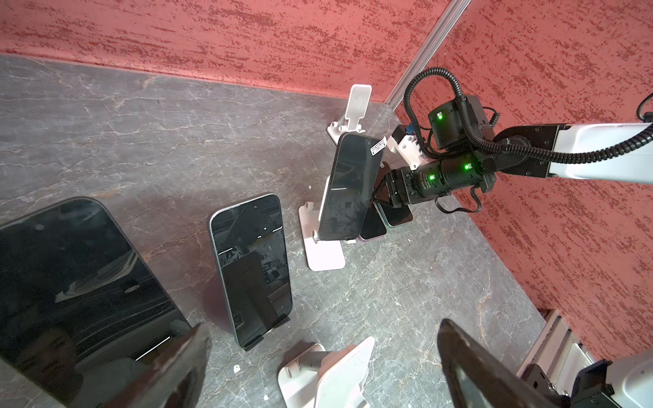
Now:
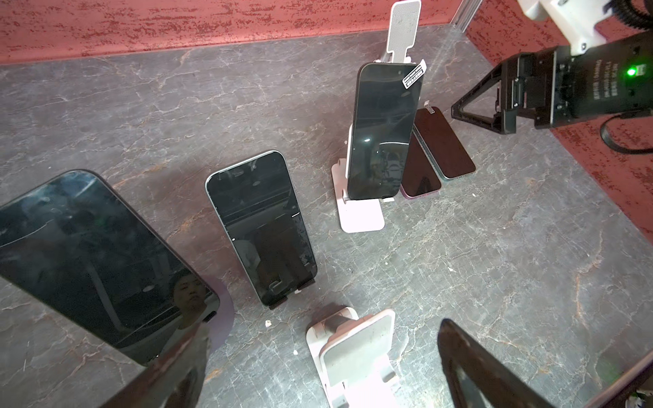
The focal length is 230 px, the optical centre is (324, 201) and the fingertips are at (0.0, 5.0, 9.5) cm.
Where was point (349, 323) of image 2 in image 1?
[335, 353]
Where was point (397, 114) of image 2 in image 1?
[364, 173]
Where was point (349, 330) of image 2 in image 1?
[341, 358]
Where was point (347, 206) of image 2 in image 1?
[316, 245]
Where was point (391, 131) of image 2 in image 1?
[358, 185]
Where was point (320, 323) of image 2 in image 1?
[293, 362]
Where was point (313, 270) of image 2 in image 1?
[289, 307]
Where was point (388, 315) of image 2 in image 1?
[370, 341]
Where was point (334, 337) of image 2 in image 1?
[327, 367]
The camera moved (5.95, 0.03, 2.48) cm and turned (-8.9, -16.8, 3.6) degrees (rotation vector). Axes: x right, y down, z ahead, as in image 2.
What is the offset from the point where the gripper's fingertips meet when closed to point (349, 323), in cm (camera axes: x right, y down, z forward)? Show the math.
In image 1: (335, 353)
Lens distortion: small
With the camera's turn undone = (335, 353) rotated by (8.9, 16.8, -3.6) degrees = (410, 310)
Disparity in x = 410 - 349 = 61 px
Pixels from centre = 410 - 324 = 86 px
Depth = (focal length * move right - pixels from centre * move ahead) / disparity = (230 * 5.95 - 86 * 2.48) / 61 = (1368.5 - 213.28) / 61 = 1155.22 / 61 = 18.9 cm
Right of the camera ≈ 2.2 cm
Down from the camera ≈ 9.4 cm
Offset = (right, down, depth) - fingertips = (2.2, 9.4, 18.9) - (0.0, 5.0, 9.5) = (2.2, 4.4, 9.4) cm
If I closed now, would that point be between the fingertips? no
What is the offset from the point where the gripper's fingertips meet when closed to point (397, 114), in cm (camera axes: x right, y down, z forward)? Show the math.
In image 1: (364, 173)
Lens distortion: small
With the camera's turn undone = (364, 173) rotated by (8.9, 16.8, -3.6) degrees = (439, 125)
Disparity in x = 439 - 397 = 42 px
Pixels from centre = 439 - 324 = 115 px
Depth = (focal length * move right - pixels from centre * move ahead) / disparity = (230 * 5.95 - 115 * 2.48) / 42 = (1368.5 - 285.2) / 42 = 1083.3 / 42 = 25.8 cm
Right of the camera ≈ 8.3 cm
Down from the camera ≈ -9.1 cm
Offset = (right, down, depth) - fingertips = (8.3, -9.1, 25.8) - (0.0, 5.0, 9.5) = (8.3, -14.1, 16.3) cm
If I closed now, would that point be between the fingertips? no
